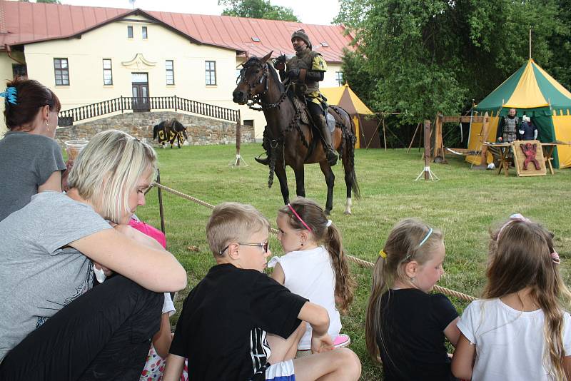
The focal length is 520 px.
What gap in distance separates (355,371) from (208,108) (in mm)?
34904

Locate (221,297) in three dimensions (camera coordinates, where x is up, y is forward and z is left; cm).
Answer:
(-47, 224, 28)

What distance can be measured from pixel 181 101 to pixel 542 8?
23.3 metres

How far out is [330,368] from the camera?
2.55 meters

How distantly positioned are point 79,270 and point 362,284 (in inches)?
128

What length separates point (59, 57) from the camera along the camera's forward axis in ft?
117

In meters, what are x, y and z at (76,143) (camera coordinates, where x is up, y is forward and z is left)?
(0.45, 4.92, 2.00)

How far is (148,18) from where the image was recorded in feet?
123

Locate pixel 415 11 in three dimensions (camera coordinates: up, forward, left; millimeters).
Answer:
(6766, 19500, -4902)

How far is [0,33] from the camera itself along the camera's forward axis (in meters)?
36.4

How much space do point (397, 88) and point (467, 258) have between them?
16.4m

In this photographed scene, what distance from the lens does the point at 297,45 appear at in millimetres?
8430

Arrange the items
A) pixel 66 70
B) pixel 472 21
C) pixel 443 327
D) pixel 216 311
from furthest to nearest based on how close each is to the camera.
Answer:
pixel 66 70
pixel 472 21
pixel 443 327
pixel 216 311

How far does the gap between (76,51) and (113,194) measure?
37.9 metres

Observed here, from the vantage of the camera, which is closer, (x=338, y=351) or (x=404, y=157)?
(x=338, y=351)

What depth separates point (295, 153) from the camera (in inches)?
334

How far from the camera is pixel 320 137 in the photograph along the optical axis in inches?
347

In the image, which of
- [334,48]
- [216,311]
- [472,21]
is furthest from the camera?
[334,48]

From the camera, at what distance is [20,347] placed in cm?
200

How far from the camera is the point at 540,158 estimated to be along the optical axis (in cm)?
1529

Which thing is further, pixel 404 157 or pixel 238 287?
pixel 404 157

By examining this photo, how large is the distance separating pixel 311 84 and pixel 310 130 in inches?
30.5

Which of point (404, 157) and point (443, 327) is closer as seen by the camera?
point (443, 327)
